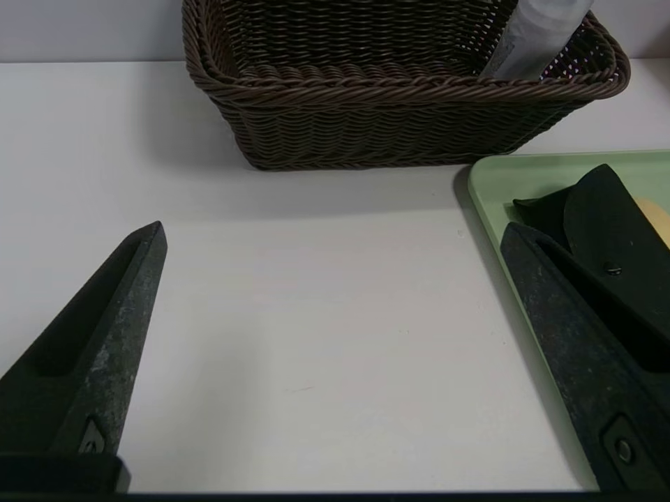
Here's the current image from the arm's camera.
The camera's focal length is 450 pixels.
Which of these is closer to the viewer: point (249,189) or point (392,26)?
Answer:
point (249,189)
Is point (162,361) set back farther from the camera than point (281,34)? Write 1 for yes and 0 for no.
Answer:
0
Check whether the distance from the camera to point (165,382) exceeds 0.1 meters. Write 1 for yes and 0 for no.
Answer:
1
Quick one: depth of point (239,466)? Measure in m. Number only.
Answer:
0.232
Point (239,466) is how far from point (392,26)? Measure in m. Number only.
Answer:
0.386
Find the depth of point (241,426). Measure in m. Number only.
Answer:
0.244
